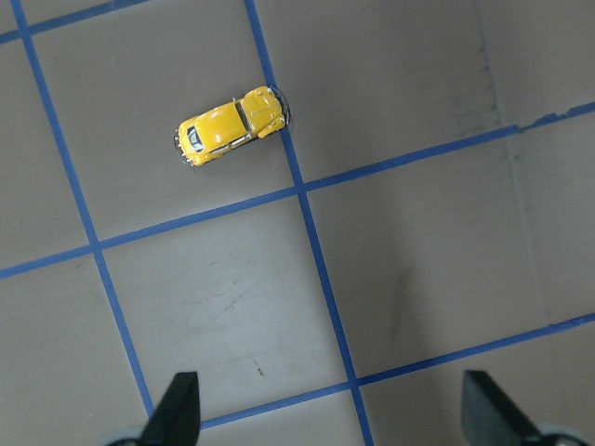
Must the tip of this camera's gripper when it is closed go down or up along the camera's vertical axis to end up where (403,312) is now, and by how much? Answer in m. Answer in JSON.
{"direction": "down", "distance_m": 0.048}

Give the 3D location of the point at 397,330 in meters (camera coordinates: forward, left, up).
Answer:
(0.509, -0.113, -0.128)

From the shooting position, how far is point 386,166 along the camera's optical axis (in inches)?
19.09

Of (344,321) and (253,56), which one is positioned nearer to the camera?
(253,56)

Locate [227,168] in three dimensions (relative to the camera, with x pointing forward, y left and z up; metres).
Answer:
(0.484, 0.083, 0.061)

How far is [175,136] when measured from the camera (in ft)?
1.567

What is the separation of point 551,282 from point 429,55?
11.75 inches

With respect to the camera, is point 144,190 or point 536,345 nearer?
point 144,190

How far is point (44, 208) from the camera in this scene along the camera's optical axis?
48.3 centimetres

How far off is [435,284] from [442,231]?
0.063 meters

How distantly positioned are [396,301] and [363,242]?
81 millimetres

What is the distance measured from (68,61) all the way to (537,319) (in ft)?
1.997

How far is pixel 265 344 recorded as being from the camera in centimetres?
50.8

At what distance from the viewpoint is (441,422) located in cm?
52.5

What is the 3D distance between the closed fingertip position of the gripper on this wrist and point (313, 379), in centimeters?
37.7

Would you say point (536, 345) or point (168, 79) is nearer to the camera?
point (168, 79)

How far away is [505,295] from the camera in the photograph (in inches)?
19.92

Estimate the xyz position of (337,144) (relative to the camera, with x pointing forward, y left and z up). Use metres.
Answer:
(0.482, -0.041, 0.087)

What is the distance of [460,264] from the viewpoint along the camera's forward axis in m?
0.500

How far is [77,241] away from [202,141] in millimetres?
191

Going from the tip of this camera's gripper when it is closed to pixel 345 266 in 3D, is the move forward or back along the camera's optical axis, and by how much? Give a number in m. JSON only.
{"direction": "forward", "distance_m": 0.338}

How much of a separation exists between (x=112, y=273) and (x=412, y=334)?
1.167ft

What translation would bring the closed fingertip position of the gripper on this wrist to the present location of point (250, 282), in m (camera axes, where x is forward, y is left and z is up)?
(0.338, 0.071, -0.011)

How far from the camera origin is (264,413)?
1.700 feet

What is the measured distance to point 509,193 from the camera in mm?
491
